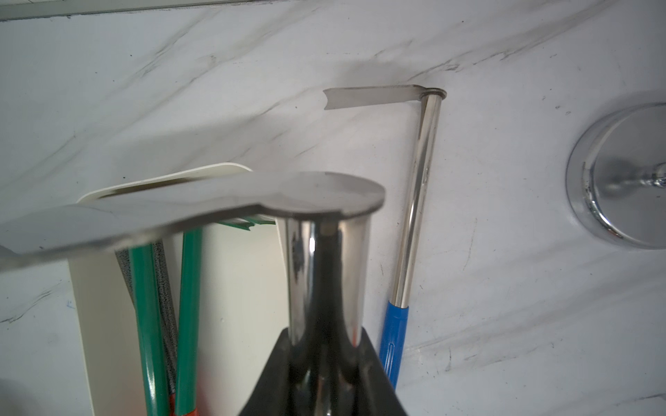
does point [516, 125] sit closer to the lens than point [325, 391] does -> nope
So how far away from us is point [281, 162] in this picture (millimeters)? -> 317 mm
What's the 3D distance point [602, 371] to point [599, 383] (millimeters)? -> 13 mm
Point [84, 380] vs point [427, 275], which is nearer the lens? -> point [427, 275]
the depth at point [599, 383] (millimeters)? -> 274 mm
